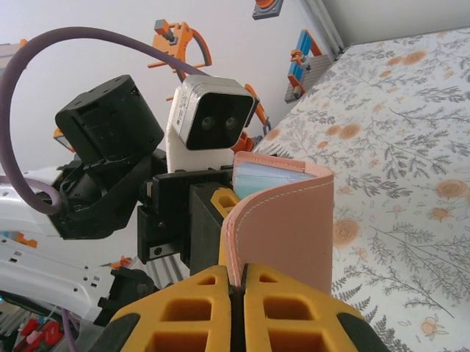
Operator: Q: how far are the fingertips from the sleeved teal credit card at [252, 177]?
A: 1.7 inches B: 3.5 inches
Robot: B
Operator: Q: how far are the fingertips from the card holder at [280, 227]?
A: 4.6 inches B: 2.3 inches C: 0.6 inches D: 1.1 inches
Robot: D
